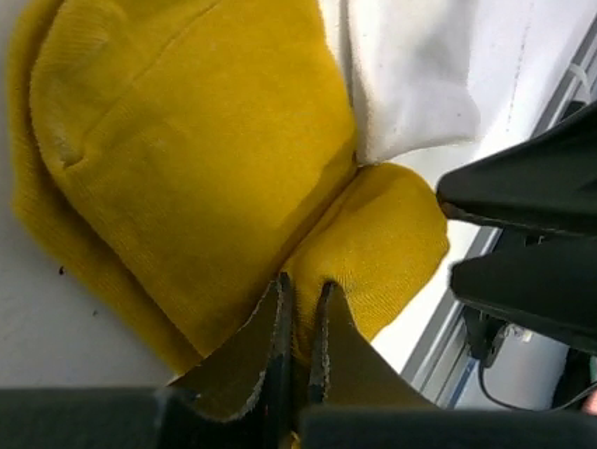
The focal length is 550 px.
Operator: Hey, is the mustard-yellow sock at pixel 167,141 within 4 cm of your fingertips right now?
Robot: no
Operator: Is the tool tip left of the white sock at pixel 405,27?
Robot: yes
Operator: How far forward is the white sock at pixel 405,27, measured from the fingertips along where the gripper points, in cm? Reply in plain English.
Robot: 8.4 cm more.
